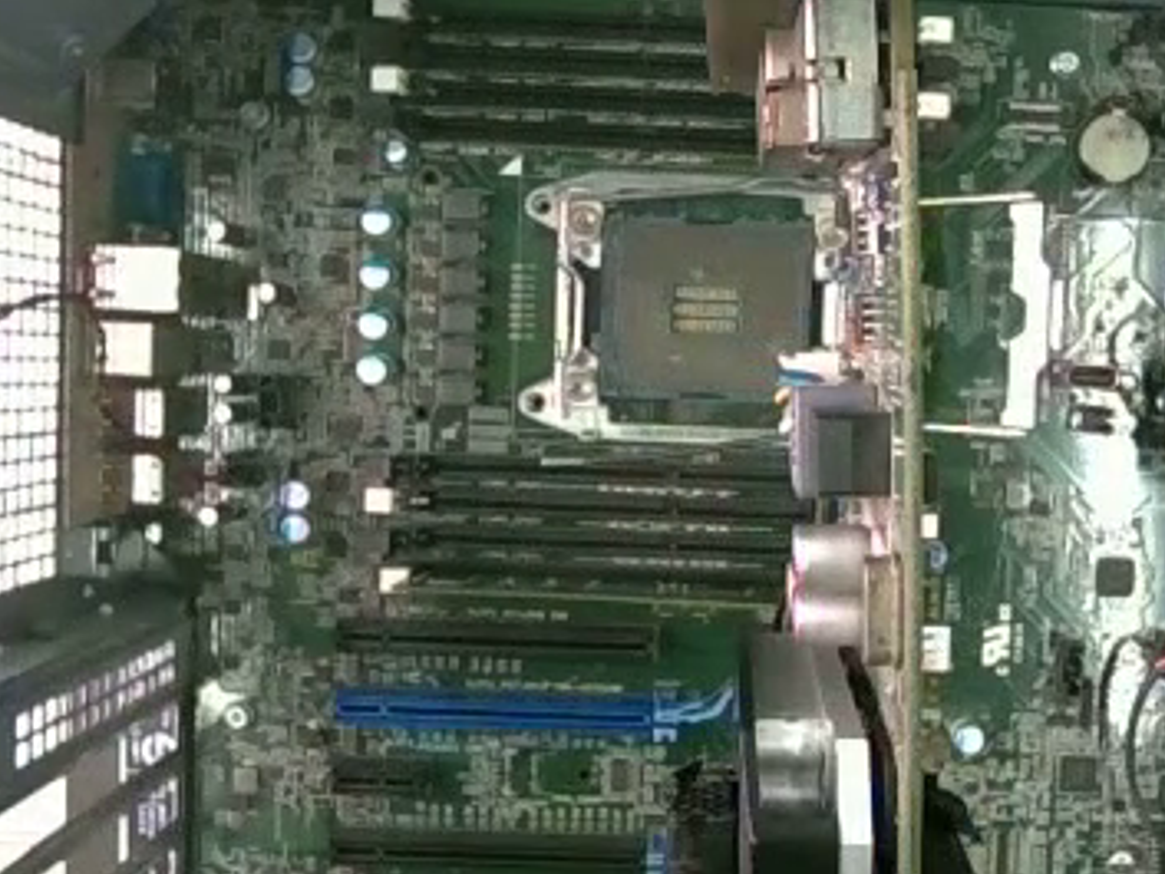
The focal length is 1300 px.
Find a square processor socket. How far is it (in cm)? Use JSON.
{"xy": [704, 298], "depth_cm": 36.5}
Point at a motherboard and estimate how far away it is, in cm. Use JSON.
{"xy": [470, 311], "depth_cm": 36.1}
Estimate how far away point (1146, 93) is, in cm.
36.8
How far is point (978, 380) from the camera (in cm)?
36.9
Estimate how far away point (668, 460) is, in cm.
36.7
